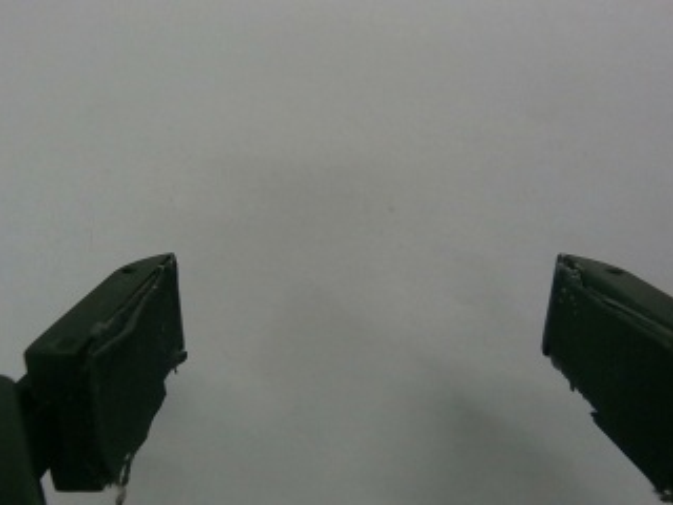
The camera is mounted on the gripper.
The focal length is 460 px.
Depth reading at point (564, 417)? No need to be exact. Tell me briefly.
Depth: 123 millimetres.

i need the depth for point (213, 280)
No need to be exact. Tell me briefly.
Depth: 140 millimetres.

is point (276, 318) closer than 90 millimetres to the camera
Answer yes or no.
No

Along the viewing direction, how far away is point (112, 470)? No need to be exact. Tell me briefly.
68 millimetres or so.

How far is point (213, 280) away from point (276, 318)? No need to be exact. Tell me briefly.
About 24 millimetres.

Guess how far point (350, 205) is from the lens. No need to be exact. Tell me briefly.
Roughly 157 millimetres.

